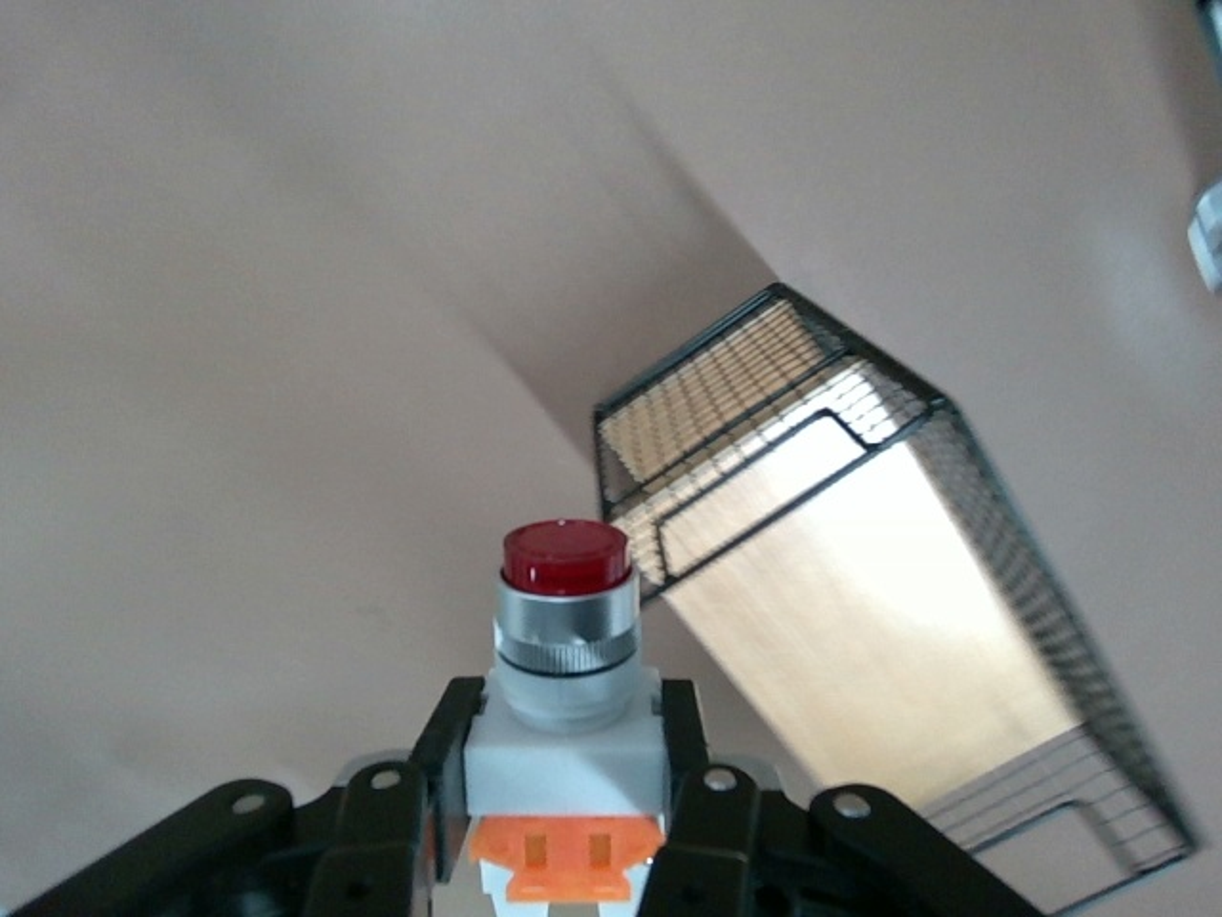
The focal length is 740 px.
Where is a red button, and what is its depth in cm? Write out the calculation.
Location: (566, 560)
Edges: (505, 558), (629, 558)
Size in the image = 629 - 505 = 124 px
Actual size: about 2.3 cm
Distance = focal length * actual size / size in the image = 740 * 2.3 / 124 = 13.7 cm
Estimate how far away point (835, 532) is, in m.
0.391
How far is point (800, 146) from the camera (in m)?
0.463
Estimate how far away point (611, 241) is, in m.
0.481
